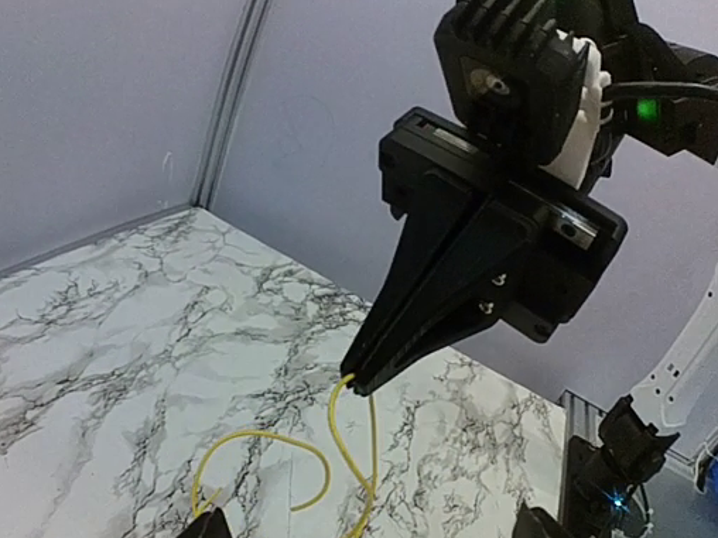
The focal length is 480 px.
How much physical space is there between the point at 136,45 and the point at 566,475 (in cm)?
79.3

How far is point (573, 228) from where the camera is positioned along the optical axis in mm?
162

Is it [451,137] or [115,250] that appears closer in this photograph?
[451,137]

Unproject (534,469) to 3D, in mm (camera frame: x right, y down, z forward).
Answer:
(217, 246, 525)

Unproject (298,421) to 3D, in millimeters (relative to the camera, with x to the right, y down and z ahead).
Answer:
(-63, 158, 476)

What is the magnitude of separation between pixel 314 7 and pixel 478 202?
0.659 meters

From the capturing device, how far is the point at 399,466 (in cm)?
46.8

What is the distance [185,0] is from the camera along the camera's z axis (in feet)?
1.885

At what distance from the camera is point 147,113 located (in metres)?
0.635

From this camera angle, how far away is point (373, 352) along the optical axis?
15.6cm

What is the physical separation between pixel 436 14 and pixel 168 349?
570 millimetres

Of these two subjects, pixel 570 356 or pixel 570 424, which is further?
pixel 570 356

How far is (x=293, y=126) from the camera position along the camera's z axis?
2.490 ft

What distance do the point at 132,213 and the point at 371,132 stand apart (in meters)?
0.402

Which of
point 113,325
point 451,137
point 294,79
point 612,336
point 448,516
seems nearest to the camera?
point 451,137

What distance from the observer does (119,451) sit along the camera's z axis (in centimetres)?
36.4

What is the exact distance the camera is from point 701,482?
0.601m

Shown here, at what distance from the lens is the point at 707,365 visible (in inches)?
15.02

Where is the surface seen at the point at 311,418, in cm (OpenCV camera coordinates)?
(-5.1, 15.8, 48.7)

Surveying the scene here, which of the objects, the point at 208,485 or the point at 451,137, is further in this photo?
the point at 208,485

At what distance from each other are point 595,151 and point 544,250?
0.214ft

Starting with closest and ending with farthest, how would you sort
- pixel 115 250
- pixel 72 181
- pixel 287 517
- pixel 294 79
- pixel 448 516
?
pixel 287 517 → pixel 448 516 → pixel 72 181 → pixel 115 250 → pixel 294 79

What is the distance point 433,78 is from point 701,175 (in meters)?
0.411
